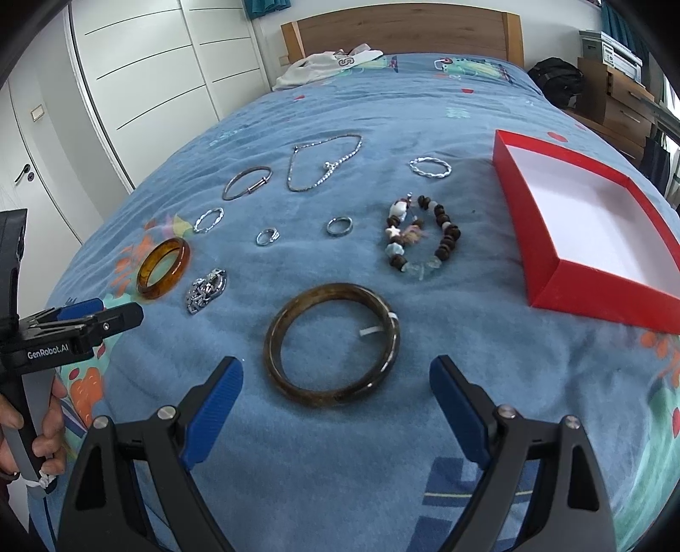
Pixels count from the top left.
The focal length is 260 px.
Seen from the camera, which is farther off, the spot at 293,383 or the spot at 392,204?
Answer:
The spot at 392,204.
Tell me how far into the scene the spot at 214,99 sits, measured from the camera. (in millimeters)
Answer:
1120 mm or so.
From this vantage point, how far off is the spot at 523,314? (in millimeters)
Answer:
Close to 119 mm.
Length of the straight line joining the spot at 348,157 and the spot at 523,314? (in millimeters)
Answer:
It comes to 240 mm.
How far is it from the spot at 211,263 over to the spot at 398,249? (in millimeters)
Answer:
I get 160 mm.
In this picture, how far from the camera is the spot at 398,249? (in millimeters)
Answer:
Its depth is about 166 mm.
Report the depth value at the spot at 211,263. (in millimeters)
Answer:
It's about 215 mm away.
